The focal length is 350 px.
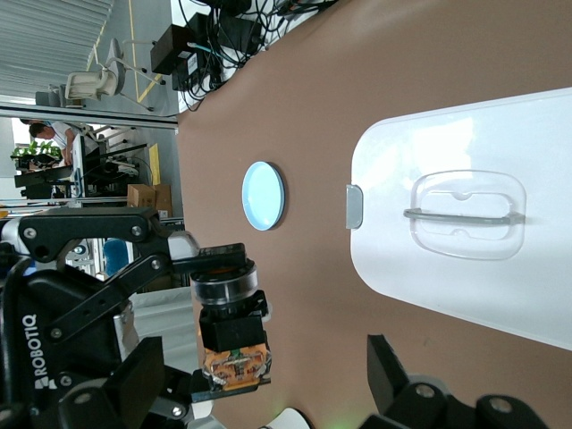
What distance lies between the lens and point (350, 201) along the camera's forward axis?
1.657 feet

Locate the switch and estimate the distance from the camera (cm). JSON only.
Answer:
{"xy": [233, 335], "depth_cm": 17.8}

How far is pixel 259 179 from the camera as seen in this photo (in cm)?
94.9

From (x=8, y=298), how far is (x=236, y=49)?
3.208 ft

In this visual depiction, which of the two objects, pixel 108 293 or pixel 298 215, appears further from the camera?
pixel 298 215

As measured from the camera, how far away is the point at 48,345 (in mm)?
169

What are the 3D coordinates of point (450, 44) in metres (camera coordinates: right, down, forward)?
(0.252, -0.265, 0.530)

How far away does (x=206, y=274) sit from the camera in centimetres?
17.4

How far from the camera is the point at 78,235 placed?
0.535ft

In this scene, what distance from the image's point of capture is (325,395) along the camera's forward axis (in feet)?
2.673

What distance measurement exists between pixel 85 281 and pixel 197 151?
1.160 metres

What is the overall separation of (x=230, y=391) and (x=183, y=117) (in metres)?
1.330

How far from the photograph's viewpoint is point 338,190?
73.8cm

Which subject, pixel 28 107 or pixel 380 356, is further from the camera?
pixel 28 107

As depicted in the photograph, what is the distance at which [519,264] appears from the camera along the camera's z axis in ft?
1.132

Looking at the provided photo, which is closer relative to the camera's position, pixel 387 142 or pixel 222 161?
pixel 387 142

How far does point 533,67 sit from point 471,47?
0.093 metres

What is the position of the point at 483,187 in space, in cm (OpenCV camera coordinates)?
(20.8, -3.1, 36.7)
